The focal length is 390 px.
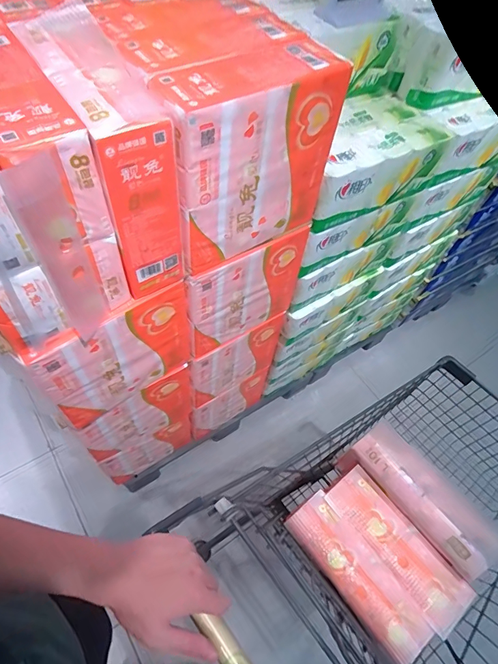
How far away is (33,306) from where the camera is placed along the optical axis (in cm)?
50.4

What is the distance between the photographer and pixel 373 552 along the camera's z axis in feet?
2.331

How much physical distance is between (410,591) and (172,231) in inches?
28.19

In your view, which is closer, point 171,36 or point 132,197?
point 132,197

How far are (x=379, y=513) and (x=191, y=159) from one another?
69.4 cm

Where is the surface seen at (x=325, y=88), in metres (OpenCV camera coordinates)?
(0.107, -0.340, 0.548)

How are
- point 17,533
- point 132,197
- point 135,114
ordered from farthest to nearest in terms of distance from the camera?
1. point 132,197
2. point 135,114
3. point 17,533

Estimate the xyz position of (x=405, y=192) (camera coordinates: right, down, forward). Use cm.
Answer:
(35.9, -32.0, 90.1)

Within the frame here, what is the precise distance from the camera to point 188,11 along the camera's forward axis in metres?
0.589

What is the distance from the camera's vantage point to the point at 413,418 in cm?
112.2

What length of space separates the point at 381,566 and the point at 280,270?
59.3cm

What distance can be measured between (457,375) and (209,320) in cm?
63.9

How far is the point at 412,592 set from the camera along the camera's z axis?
2.217 ft

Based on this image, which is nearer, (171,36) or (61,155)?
(61,155)

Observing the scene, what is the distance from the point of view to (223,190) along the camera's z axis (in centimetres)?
57.2

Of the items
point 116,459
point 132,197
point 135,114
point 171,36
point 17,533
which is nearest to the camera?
point 17,533

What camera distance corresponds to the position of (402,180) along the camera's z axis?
0.850 metres

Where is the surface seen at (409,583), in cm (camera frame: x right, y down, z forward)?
(27.9, 43.7, 68.1)

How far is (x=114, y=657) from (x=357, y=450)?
984 millimetres

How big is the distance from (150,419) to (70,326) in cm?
47.9

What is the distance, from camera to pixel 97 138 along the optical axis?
1.360 ft

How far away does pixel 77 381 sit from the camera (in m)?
0.670

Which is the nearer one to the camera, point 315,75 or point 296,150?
point 315,75
